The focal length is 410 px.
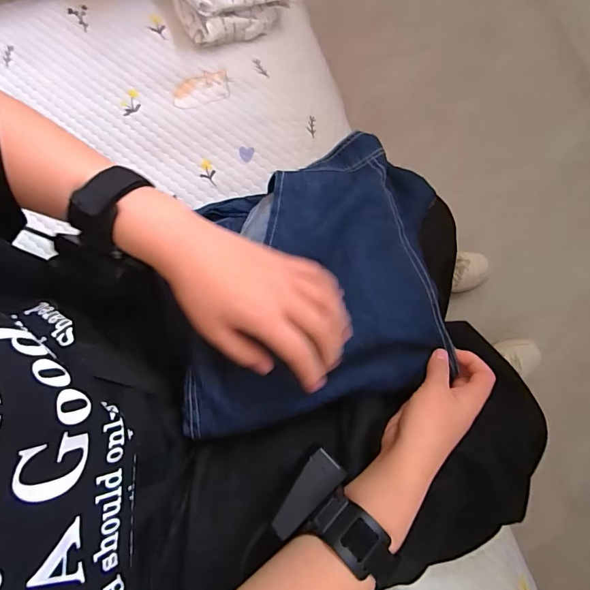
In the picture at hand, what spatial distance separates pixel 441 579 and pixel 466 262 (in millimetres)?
578

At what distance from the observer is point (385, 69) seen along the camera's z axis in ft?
3.86

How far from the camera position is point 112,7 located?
0.60 m

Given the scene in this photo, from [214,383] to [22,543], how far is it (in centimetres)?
16.1

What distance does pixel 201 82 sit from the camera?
0.57 meters

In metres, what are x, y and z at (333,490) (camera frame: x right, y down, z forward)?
(0.030, 0.153, 0.318)

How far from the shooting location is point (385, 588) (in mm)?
421

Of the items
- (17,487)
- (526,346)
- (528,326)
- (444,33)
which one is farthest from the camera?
(444,33)

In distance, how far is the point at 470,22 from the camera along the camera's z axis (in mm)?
1129

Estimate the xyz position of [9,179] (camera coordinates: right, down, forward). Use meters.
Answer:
(-0.209, -0.084, 0.297)

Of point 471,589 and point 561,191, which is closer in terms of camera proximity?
point 471,589

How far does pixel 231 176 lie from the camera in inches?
21.64

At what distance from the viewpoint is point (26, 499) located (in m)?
0.23

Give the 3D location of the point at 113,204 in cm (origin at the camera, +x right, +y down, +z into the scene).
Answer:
(-13.2, -6.6, 29.7)

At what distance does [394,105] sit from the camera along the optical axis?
1169mm

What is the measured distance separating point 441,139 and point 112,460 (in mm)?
1135

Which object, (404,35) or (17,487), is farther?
(404,35)

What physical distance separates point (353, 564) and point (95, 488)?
18.3 cm

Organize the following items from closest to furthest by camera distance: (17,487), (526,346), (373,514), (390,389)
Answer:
(17,487)
(373,514)
(390,389)
(526,346)

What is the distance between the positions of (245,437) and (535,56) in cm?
127.0

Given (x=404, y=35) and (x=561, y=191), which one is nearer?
(x=561, y=191)

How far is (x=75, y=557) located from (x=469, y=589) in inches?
15.81

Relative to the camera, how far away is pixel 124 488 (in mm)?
284
